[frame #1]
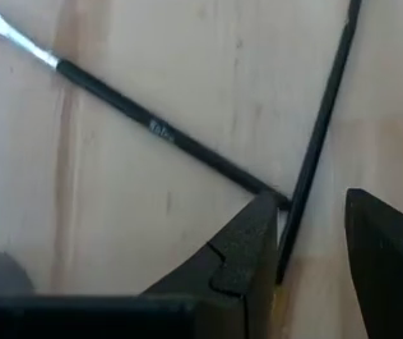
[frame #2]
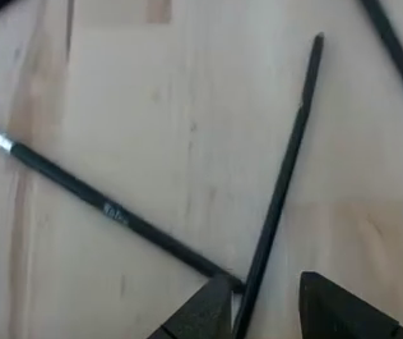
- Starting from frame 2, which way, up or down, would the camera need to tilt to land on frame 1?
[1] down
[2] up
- 1
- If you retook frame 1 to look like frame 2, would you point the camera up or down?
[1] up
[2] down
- 1
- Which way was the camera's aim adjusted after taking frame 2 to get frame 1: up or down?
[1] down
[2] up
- 1
